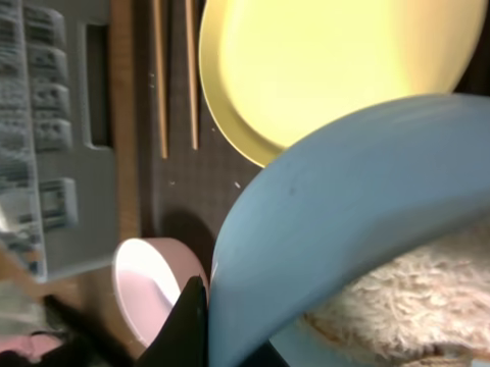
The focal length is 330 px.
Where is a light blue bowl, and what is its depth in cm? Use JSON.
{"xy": [421, 163], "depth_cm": 5.5}
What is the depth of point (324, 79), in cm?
22.2
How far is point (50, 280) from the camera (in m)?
0.408
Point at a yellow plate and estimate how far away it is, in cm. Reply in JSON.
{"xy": [307, 60], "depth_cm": 22.8}
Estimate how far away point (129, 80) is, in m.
0.386
